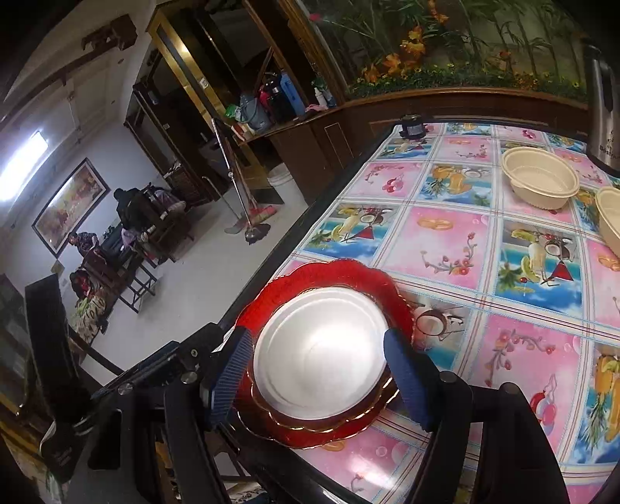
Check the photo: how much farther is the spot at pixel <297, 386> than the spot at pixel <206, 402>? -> The front-to-back separation from the spot at pixel <206, 402> back to the spot at pixel <297, 386> is 13.4 centimeters.
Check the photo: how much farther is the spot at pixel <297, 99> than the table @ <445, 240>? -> The front-to-back separation from the table @ <445, 240> back to the spot at pixel <297, 99> is 107.0 centimeters.
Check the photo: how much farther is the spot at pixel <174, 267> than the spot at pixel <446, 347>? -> The front-to-back separation from the spot at pixel <446, 347> back to the spot at pixel <174, 267> is 236.2 centimeters.
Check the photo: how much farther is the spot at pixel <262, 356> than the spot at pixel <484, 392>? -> The front-to-back separation from the spot at pixel <484, 392> back to the spot at pixel <262, 356> is 15.7 centimeters.
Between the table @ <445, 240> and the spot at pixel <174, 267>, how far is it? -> The distance of the spot at pixel <174, 267> from the table @ <445, 240> is about 297.3 centimeters.
